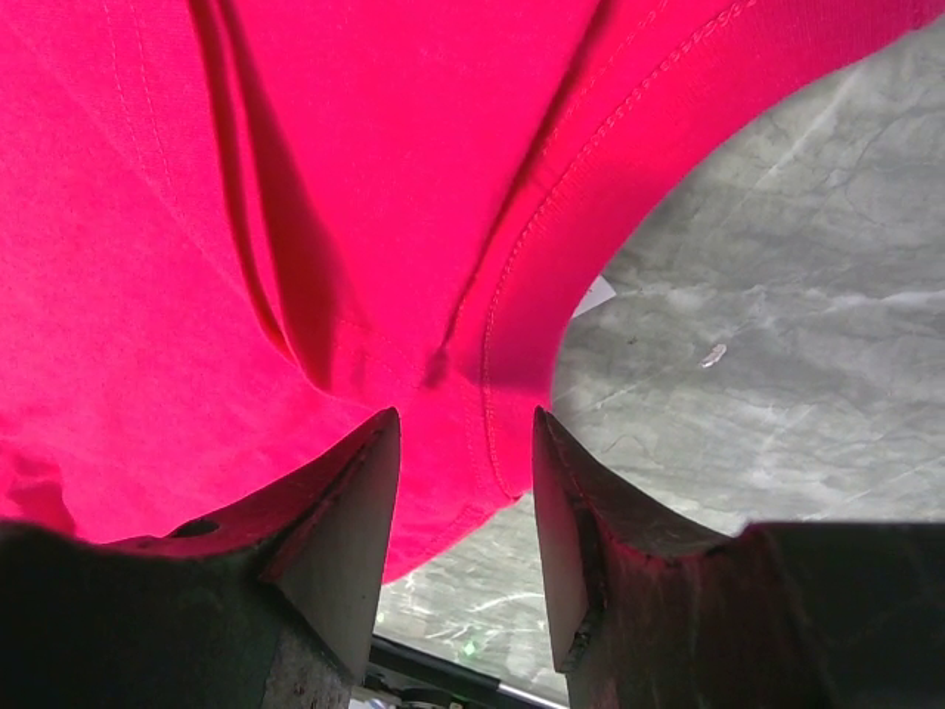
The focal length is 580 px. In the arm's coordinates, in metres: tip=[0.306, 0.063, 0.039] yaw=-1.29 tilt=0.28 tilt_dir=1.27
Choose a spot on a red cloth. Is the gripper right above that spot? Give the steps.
Red cloth: pixel (290, 217)
Spot straight below the gripper: (481, 374)
Offset right in the image ≈ -0.048 m
Offset up in the image ≈ 0.043 m
Image right, in the arm's axes = (cos(yaw), sin(yaw)) = (cos(-1.29), sin(-1.29)) = (0.277, -0.961)
Image up, in the arm's axes = (-sin(yaw), cos(yaw)) = (0.961, 0.277)
Move = offset right · image right + offset up · image up = -0.048 · (0.277, -0.961) + 0.043 · (0.961, 0.277) = (0.028, 0.058) m
New position = tip + move = (0.306, 0.063) + (0.028, 0.058) = (0.334, 0.121) m
Distance to move = √(0.028² + 0.058²) = 0.064 m
Lined up (within 0.02 m)? 0.064 ≥ 0.02, so no
